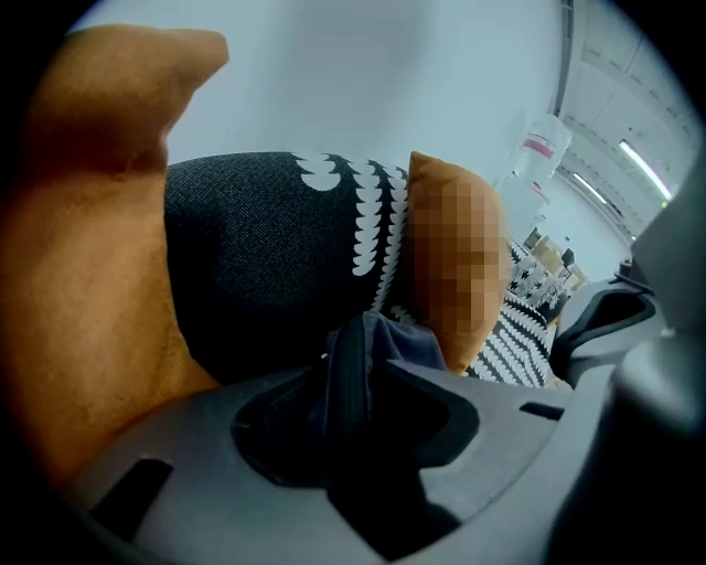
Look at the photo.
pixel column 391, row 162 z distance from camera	26.7 cm.
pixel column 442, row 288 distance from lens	23.7 cm.
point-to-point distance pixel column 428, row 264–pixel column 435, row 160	14.4 cm.
